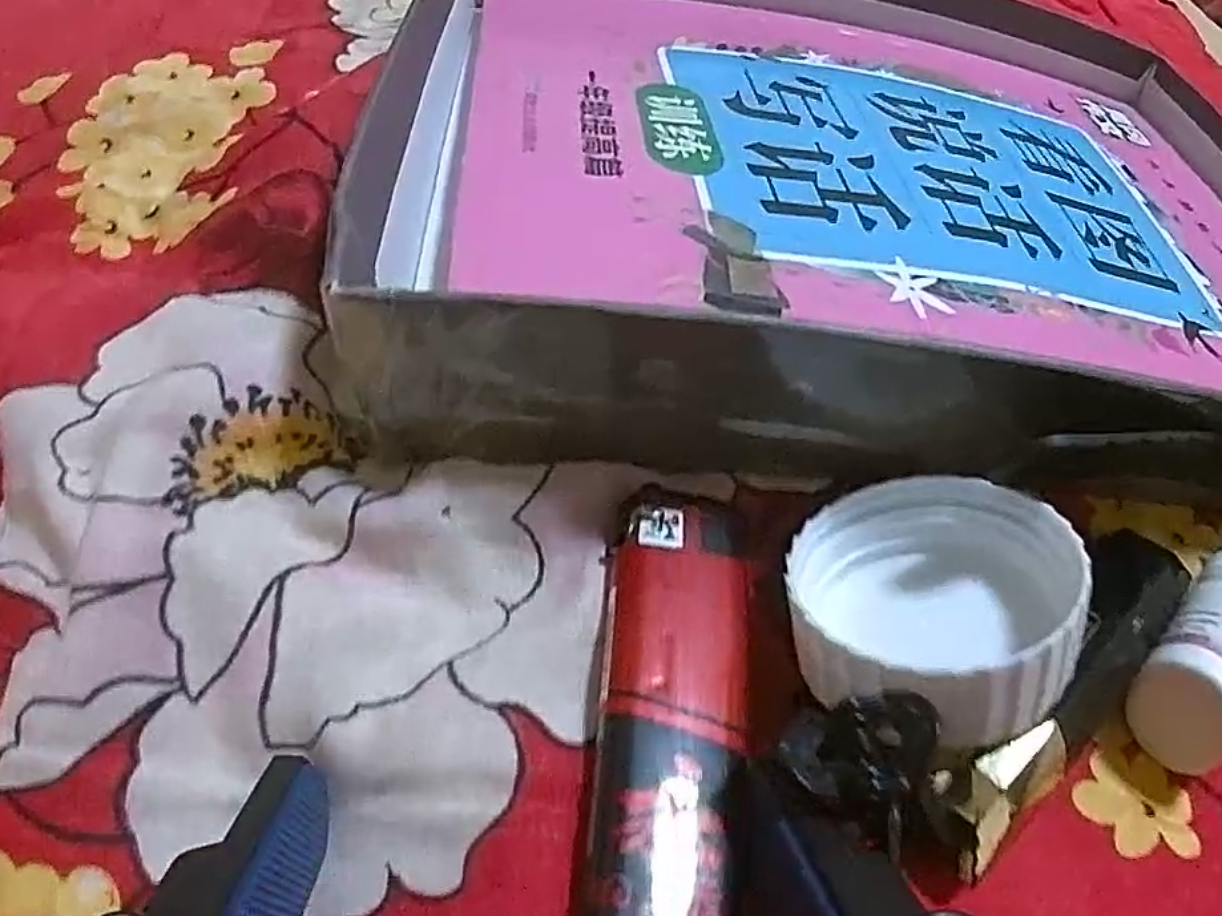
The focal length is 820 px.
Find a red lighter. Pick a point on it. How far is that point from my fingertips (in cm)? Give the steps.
Where the fingertips would meet: at (537, 774), depth ~ 13.1 cm
Red lighter: at (662, 762), depth ~ 11.3 cm
Ahead = object depth - fingertip depth = 11.3 - 13.1 = -1.8 cm
Right of the fingertips ~ 1.8 cm
Down from the fingertips ~ -0.6 cm
Distance = sqrt(ahead**2 + right**2 + down**2) = sqrt((-1.8)**2 + 1.8**2 + (-0.6)**2) = 2.6 cm
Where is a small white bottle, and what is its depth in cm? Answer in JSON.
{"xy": [1208, 662], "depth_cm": 10.8}
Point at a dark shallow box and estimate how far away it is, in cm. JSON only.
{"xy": [682, 403], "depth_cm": 13.0}
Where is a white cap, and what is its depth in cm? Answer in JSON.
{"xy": [942, 609], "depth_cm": 11.9}
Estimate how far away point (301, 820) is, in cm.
10.2
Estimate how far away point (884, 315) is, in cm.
15.9
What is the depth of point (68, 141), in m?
0.19
